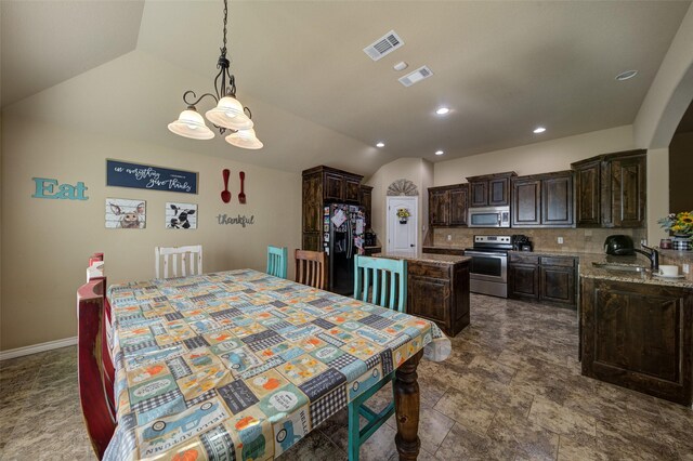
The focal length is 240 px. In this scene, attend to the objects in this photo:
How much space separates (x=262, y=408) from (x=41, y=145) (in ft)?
12.0

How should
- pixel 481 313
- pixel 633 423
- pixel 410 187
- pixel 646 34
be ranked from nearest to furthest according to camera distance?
pixel 633 423 → pixel 646 34 → pixel 481 313 → pixel 410 187

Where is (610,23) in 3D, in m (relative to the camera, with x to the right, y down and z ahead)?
(2.08, -1.63, 1.91)

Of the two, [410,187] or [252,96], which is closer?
[252,96]

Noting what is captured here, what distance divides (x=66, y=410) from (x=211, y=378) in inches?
78.0

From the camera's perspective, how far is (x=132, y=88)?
2500 mm

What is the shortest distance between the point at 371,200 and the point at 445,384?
4.43m

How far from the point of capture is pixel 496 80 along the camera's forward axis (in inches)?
104

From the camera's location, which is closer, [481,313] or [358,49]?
[358,49]

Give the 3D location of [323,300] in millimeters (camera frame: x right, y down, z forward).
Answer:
(-150, 449, 1557)

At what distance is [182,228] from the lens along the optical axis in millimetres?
3293

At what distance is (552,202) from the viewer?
163 inches

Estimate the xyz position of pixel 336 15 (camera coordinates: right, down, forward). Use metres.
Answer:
(-0.08, -1.62, 1.83)

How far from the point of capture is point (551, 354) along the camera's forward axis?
244 centimetres

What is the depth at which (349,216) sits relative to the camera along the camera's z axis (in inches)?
185

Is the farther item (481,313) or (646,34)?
(481,313)

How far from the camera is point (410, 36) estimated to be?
2.02 meters

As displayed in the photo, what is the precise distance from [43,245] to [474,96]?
16.5 feet

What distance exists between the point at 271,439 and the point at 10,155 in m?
3.71

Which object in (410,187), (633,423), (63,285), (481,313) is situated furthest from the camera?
(410,187)

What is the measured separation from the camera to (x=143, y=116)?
2.75 meters

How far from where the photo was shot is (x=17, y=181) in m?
2.35

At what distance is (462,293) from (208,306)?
9.04 ft
